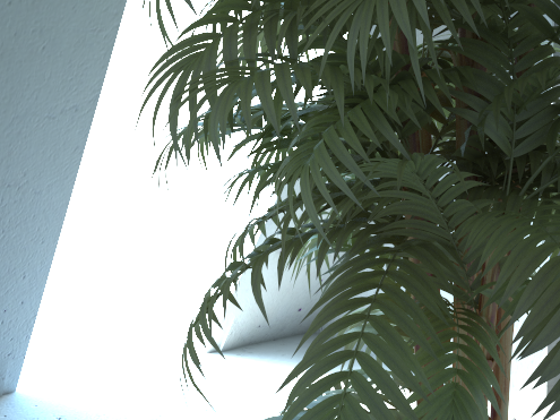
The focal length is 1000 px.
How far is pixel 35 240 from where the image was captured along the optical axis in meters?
2.51

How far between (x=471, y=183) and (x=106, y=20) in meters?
1.24

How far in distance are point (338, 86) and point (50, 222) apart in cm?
161

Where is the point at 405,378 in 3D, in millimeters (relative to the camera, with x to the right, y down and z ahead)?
(125, 170, 1031)

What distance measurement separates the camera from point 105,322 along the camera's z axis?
3480 mm

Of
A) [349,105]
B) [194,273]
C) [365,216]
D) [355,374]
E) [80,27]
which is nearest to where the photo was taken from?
[355,374]

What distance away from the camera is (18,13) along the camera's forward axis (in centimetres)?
200

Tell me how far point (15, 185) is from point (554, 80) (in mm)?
1551

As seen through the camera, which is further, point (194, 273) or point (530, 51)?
point (194, 273)

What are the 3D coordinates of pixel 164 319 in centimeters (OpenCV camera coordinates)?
(-41, 39, 354)

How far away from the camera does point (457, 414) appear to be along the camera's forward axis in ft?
3.57

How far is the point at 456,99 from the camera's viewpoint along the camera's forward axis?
4.08ft

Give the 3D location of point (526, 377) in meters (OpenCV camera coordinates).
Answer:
(0.66, 0.45, 2.79)

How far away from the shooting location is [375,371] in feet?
3.42

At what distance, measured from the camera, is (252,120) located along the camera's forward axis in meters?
1.42

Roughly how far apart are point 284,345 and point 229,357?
22cm

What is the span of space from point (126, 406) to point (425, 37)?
6.66 feet

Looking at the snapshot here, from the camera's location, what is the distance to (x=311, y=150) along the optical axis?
1.11 meters

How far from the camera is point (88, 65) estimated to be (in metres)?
2.19

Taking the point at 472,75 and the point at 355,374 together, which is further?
the point at 472,75

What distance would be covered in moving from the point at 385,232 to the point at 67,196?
1431mm

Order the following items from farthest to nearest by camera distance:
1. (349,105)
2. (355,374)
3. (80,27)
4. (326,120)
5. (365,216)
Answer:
(80,27)
(365,216)
(349,105)
(326,120)
(355,374)

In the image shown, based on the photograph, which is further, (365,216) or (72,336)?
(72,336)
